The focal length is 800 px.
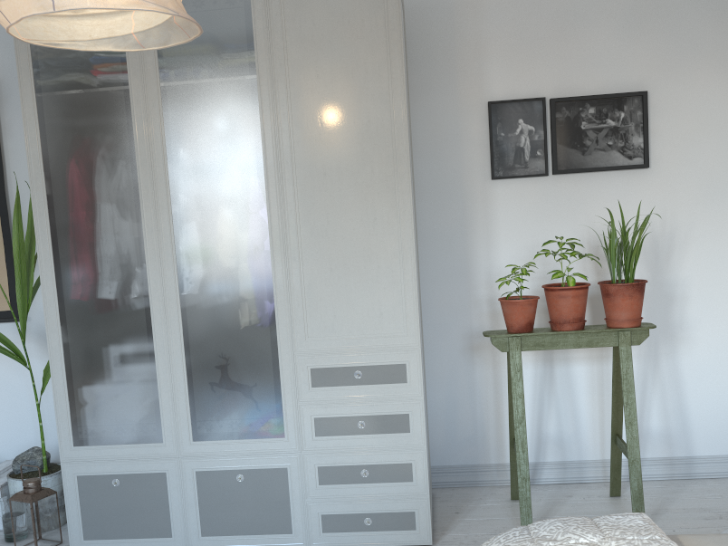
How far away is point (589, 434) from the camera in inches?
145

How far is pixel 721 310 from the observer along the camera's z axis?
359 centimetres

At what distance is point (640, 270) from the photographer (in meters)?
3.60

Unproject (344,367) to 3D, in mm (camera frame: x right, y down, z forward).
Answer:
(-73, 353, 2994)

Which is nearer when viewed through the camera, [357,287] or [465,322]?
[357,287]

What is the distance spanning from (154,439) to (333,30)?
12.3 ft

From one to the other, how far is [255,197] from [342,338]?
2.65m

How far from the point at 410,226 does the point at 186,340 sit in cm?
332

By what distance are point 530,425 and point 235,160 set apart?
2.93 meters

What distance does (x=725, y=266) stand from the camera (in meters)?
3.57

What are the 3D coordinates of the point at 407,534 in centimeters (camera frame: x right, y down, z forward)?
(16, 100, 302)

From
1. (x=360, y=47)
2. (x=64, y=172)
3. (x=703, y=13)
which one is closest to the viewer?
(x=360, y=47)

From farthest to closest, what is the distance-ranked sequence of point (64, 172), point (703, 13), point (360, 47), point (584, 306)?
point (64, 172) > point (703, 13) > point (584, 306) > point (360, 47)

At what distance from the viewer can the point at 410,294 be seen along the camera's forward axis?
295 cm

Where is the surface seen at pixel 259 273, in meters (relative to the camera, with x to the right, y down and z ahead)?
(-0.69, 0.01, 5.31)

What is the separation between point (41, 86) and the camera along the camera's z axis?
6.19m

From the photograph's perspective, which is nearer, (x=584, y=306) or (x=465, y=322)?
(x=584, y=306)

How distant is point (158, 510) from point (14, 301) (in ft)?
4.53

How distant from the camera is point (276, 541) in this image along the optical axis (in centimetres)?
306

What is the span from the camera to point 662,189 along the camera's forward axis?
3573 millimetres

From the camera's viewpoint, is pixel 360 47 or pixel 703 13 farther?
pixel 703 13

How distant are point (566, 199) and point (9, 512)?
2.76 meters

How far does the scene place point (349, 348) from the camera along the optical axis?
2984 mm
